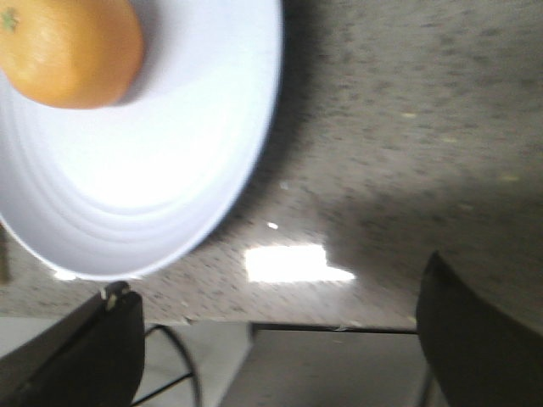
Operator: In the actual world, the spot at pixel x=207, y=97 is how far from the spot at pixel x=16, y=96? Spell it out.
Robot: Fifteen centimetres.
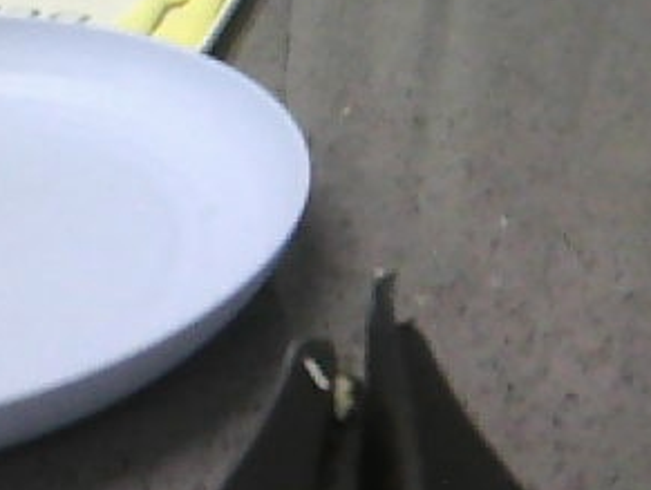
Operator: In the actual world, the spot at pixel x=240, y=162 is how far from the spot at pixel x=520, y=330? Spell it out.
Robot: Ten centimetres.
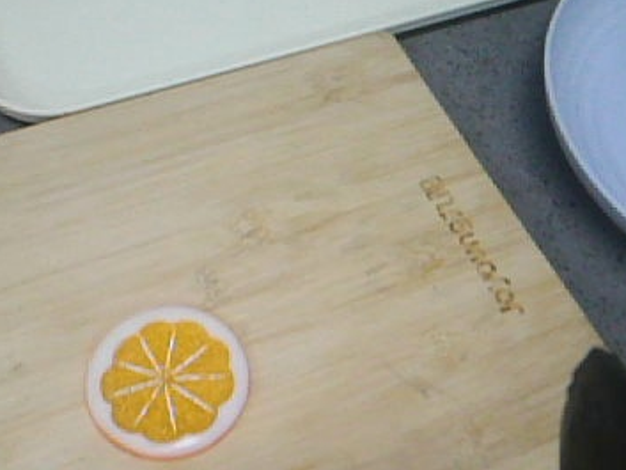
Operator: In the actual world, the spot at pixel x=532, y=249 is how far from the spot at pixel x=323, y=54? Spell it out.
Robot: Thirteen centimetres.
